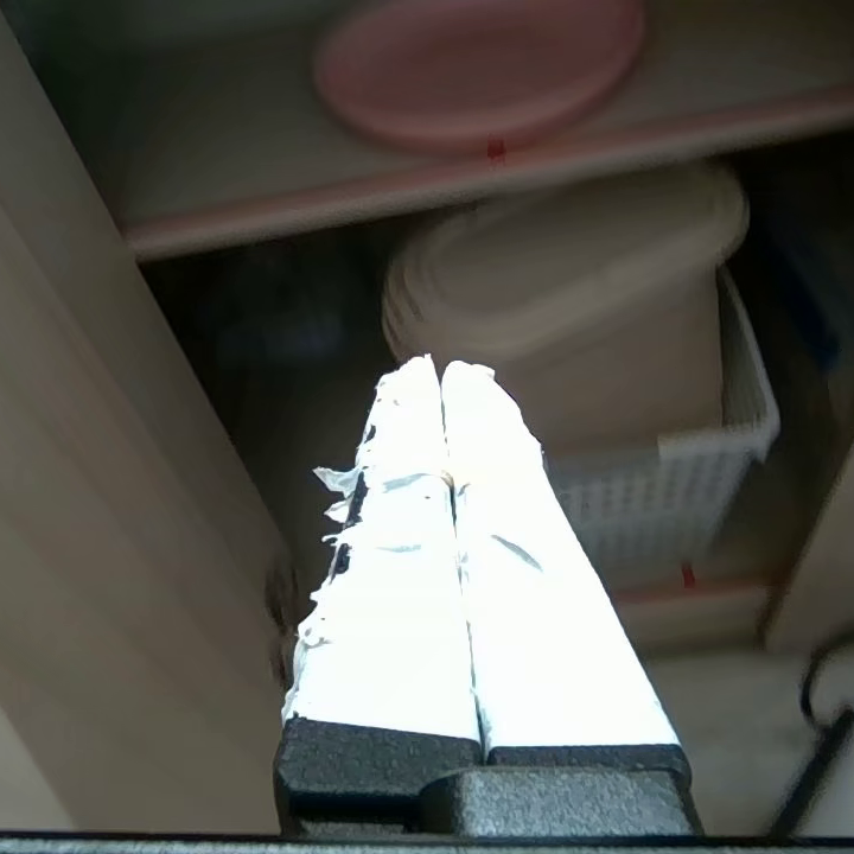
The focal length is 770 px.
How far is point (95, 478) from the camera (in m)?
0.362
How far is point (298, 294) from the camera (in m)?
1.007
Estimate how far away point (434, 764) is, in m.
0.065
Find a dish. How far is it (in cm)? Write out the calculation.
Position in the image: (478, 68)
Opposite edges: (313, 78), (623, 78)
Apparent span = 623 − 313 = 310 px
Real span ≈ 18.8 cm
Distance = focal length × real span / apparent span = 770 × 18.8 / 310 = 46.7 cm
